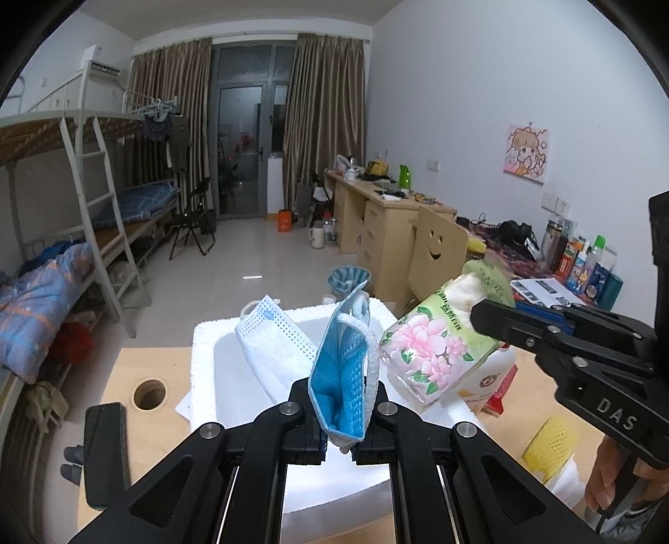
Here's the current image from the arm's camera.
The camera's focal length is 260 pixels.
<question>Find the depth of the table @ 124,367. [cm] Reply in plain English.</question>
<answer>Roughly 30.7 cm from the viewpoint.</answer>
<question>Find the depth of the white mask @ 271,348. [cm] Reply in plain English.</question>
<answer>Roughly 15.3 cm from the viewpoint.</answer>
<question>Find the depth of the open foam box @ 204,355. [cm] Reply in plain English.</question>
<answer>Roughly 17.0 cm from the viewpoint.</answer>
